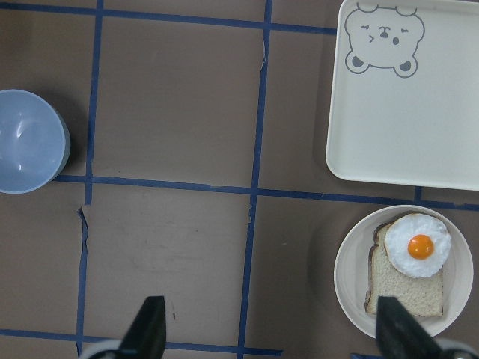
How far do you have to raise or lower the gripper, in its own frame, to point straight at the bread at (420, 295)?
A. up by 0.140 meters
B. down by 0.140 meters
B.
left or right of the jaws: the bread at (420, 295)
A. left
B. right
B.
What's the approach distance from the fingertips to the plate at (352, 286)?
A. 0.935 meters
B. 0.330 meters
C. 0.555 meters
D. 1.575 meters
B.
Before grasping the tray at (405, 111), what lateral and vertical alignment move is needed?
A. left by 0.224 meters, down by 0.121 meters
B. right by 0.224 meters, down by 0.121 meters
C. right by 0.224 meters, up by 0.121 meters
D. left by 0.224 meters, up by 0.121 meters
C.
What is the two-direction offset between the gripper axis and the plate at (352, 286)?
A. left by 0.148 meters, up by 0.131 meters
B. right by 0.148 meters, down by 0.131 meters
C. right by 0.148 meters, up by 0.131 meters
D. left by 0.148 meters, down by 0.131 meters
B.
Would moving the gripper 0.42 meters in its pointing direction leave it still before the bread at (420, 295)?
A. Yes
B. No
B.
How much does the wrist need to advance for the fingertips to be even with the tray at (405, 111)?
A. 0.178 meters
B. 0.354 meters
B.
